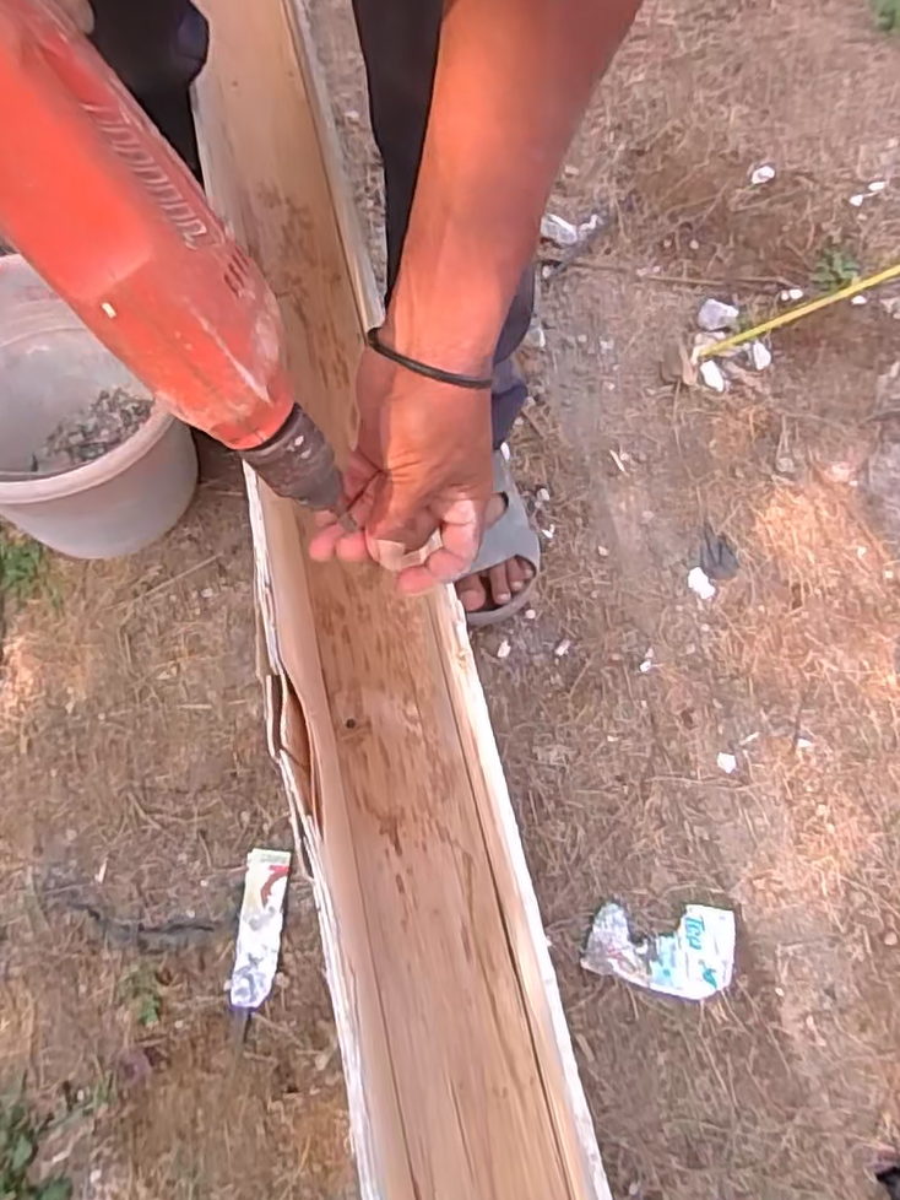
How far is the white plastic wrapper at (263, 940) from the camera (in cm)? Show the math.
Edges: (270, 850), (248, 1013)
Real size ≈ 14.1 cm
Size in the image = √((270 - 248)² + (1013 - 850)²) = 164 px
Focal length ≈ 770 px
Distance = focal length · real size / size in the image = 770 · 14.1 / 164 = 66.2 cm
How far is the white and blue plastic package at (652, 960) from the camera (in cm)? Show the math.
Edges: (588, 932), (734, 961)
Real size ≈ 12.6 cm
Size in the image = √((734 - 588)² + (961 - 932)²) = 149 px
Distance = focal length · real size / size in the image = 770 · 12.6 / 149 = 65.1 cm
